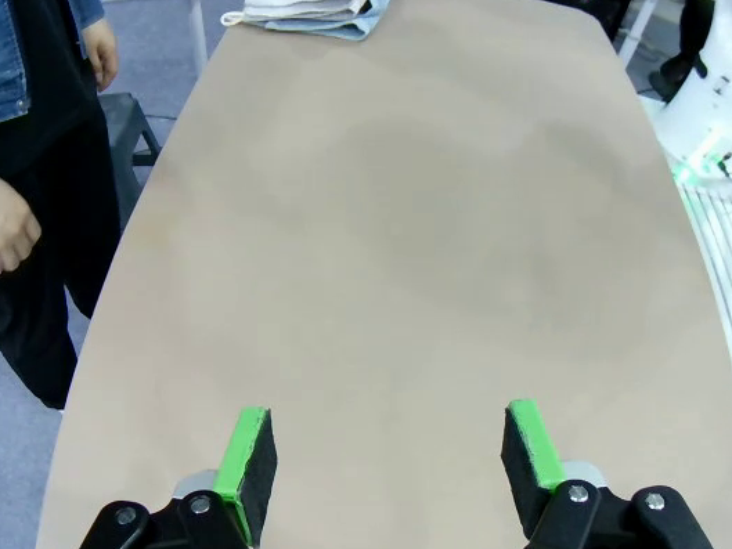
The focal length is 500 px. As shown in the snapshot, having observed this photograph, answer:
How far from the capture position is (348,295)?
41.5 cm

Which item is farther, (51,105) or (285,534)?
(51,105)

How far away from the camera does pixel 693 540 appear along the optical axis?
0.241 feet

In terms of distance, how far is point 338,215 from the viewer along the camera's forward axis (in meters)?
0.462

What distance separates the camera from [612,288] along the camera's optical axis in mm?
440

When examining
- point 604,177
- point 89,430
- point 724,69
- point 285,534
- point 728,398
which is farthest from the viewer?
point 724,69

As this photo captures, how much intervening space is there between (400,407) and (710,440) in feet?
0.942

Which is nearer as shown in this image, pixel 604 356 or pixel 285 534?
pixel 285 534

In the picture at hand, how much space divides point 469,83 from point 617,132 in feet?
0.669

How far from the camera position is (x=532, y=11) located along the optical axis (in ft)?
2.434

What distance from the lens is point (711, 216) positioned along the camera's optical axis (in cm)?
71.3

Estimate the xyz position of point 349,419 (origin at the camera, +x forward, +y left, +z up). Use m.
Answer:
(0.358, 0.013, -0.106)

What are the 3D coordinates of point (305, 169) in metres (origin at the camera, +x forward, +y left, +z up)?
(0.490, 0.061, 0.105)

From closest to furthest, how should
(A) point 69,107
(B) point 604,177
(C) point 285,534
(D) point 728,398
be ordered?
(C) point 285,534 < (D) point 728,398 < (B) point 604,177 < (A) point 69,107

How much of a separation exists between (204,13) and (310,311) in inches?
97.72

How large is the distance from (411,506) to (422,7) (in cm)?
69.5

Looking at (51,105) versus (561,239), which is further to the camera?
(51,105)

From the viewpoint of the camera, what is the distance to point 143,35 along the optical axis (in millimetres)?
2171

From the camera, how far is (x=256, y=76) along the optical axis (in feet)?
1.888

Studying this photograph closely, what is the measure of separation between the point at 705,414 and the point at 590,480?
0.384 metres

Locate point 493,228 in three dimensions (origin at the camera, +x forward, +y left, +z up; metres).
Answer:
(0.466, -0.121, 0.044)

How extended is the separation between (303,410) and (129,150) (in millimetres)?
1157

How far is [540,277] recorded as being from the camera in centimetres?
44.0
